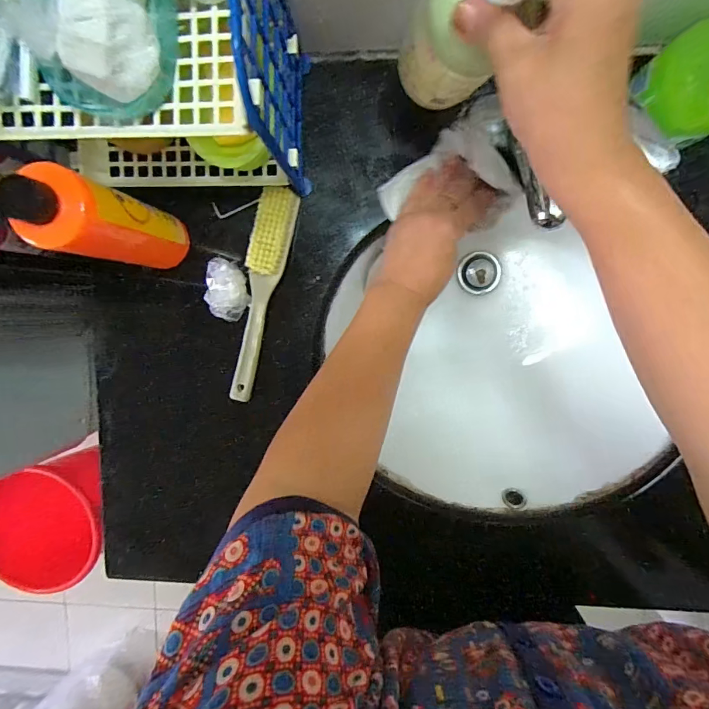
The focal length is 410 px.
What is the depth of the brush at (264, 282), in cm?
43.3
